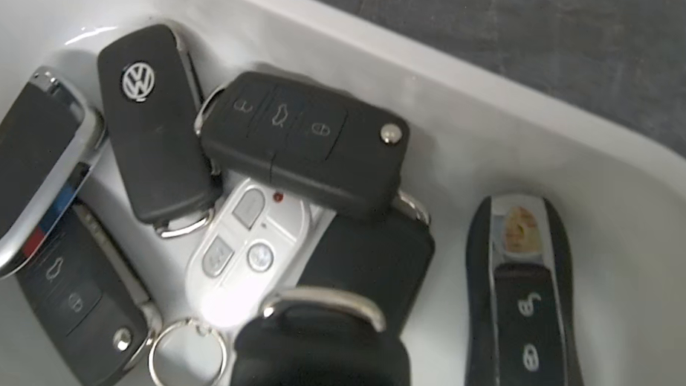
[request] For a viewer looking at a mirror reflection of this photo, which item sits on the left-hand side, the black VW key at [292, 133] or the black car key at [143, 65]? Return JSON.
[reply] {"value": "the black VW key"}
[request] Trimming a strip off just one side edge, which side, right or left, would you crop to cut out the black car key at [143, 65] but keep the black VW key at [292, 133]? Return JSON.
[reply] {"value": "left"}
